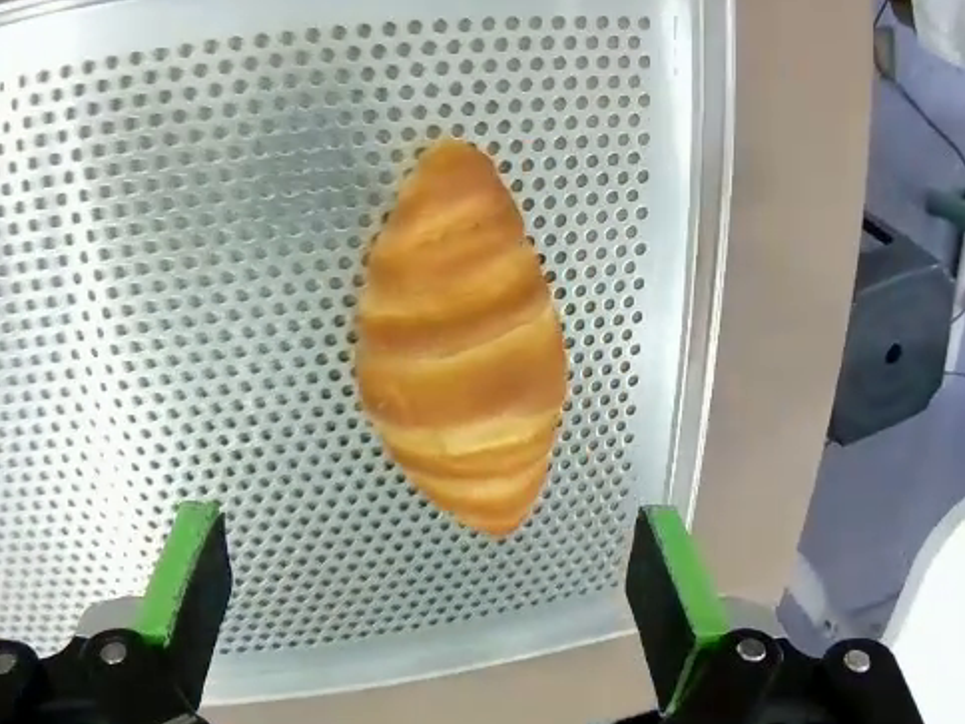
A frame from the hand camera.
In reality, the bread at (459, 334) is 7 cm wide.
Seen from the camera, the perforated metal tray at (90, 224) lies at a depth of 22 cm.
